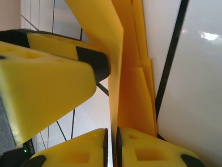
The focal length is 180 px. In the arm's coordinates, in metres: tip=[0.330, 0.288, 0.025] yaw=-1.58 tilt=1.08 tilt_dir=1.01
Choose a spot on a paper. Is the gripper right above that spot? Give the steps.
Paper: at (96, 7)
Going straight down, the gripper lands at: (112, 137)
Offset right in the picture ≈ -0.012 m
Offset up in the picture ≈ 0.072 m
Picture right, in the arm's axes = (cos(yaw), sin(yaw)) = (cos(-1.58), sin(-1.58)) = (-0.009, -1.000)
Picture up, in the arm's axes = (-sin(yaw), cos(yaw)) = (1.000, -0.009)
Move = offset right × picture right + offset up × picture up = -0.012 × (-0.009, -1.000) + 0.072 × (1.000, -0.009) = (0.072, 0.011) m
New position = tip + move = (0.330, 0.288) + (0.072, 0.011) = (0.402, 0.299) m
Length of the move = √(0.072² + 0.011²) = 0.073 m
Lined up (within 0.02 m)? 0.073 ≥ 0.02, so no
